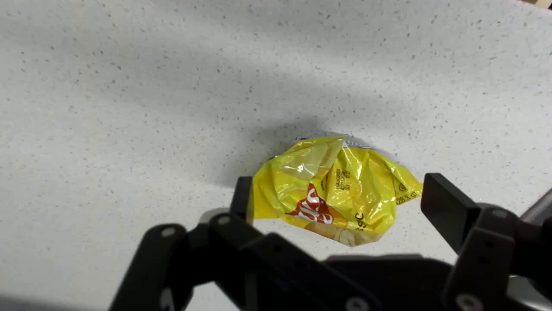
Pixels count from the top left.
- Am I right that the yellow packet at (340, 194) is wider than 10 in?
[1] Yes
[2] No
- [2]
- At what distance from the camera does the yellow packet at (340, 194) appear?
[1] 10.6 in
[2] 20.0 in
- [1]
